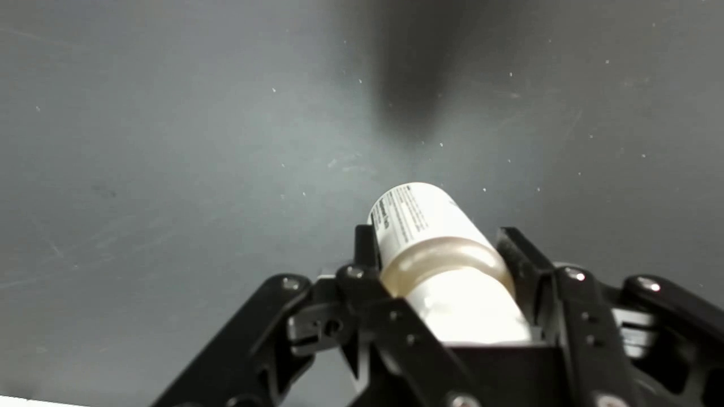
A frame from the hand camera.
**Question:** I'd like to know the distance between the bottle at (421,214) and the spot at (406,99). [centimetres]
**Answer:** Best guess: 16.5 centimeters.

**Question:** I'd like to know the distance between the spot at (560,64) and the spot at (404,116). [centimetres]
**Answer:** Best guess: 12.0 centimeters.

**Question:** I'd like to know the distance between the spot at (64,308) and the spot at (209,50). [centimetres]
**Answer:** Best guess: 29.4 centimeters.

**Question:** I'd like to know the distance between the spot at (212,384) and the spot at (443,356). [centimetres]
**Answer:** Best guess: 4.6 centimeters.

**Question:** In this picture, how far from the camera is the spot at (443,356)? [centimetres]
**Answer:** Somewhere near 8.2 centimeters.

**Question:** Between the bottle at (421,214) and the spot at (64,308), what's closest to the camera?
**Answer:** The bottle at (421,214) is closer to the camera.

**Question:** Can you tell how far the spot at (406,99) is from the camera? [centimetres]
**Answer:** About 31.5 centimeters from the camera.

